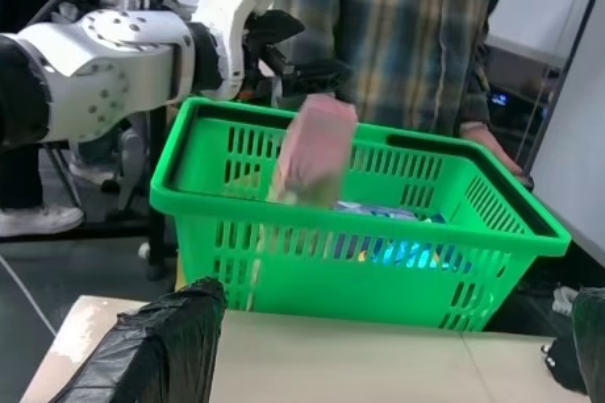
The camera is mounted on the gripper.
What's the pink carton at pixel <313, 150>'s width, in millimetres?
64
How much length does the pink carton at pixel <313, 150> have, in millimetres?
104
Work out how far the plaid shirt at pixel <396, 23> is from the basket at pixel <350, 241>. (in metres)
0.449
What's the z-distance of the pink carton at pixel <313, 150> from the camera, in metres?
0.470
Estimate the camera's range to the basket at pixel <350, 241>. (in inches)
20.0
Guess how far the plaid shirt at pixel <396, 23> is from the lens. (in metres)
0.787
